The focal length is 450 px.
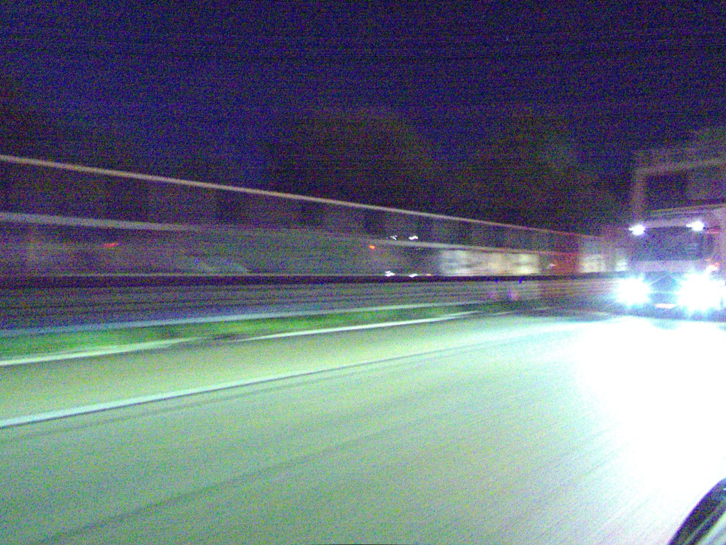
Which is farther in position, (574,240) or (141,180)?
(574,240)

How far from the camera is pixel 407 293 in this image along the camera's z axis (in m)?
13.4

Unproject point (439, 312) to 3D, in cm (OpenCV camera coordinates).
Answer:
(238, 121, 1415)

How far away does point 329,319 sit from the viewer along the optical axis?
11.7m

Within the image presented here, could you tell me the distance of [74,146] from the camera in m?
9.82

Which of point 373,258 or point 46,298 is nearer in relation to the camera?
point 46,298

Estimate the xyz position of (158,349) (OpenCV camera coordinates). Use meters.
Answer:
(-3.79, 1.37, 8.36)

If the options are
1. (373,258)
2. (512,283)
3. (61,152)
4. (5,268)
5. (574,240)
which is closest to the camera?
(5,268)

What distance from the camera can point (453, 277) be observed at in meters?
17.7

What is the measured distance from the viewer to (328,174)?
18250mm

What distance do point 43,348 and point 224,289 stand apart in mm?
3386

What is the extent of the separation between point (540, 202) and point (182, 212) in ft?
68.9

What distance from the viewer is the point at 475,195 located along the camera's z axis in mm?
24075

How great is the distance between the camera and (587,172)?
29.4m

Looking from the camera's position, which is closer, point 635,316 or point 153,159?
point 153,159

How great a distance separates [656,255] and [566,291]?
4.75m

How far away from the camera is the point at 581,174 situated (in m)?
28.6

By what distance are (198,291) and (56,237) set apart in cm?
299

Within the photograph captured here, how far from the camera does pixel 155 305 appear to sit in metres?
8.83

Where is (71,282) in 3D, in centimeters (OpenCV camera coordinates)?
(-603, 20, 930)

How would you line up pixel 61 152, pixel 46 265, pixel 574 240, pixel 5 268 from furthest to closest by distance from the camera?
pixel 574 240
pixel 61 152
pixel 46 265
pixel 5 268

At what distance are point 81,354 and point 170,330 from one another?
6.94 ft

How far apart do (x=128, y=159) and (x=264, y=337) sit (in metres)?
5.25
